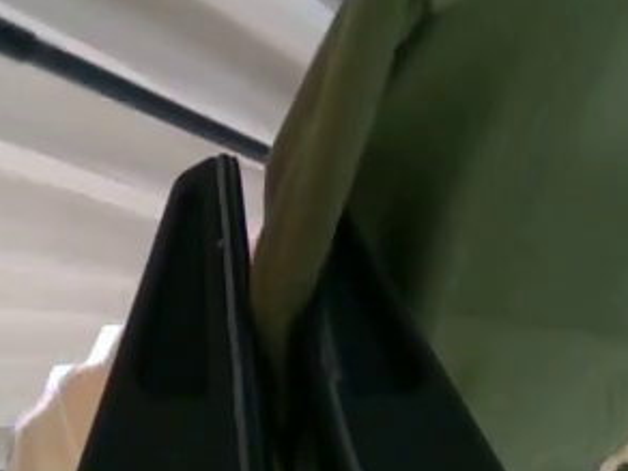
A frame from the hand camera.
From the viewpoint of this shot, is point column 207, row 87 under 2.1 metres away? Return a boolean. True
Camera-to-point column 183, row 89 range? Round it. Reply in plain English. Roughly 0.99 metres from the viewpoint.
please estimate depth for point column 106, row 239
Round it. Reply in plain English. Roughly 1.19 metres.
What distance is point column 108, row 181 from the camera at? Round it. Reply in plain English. 1.08 metres.
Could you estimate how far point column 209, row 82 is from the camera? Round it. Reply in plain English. Somewhere near 1.02 metres.
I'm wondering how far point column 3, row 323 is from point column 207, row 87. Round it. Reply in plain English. Close to 0.61 metres.
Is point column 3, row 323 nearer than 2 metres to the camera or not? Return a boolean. True
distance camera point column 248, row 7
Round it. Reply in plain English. 0.95 metres.
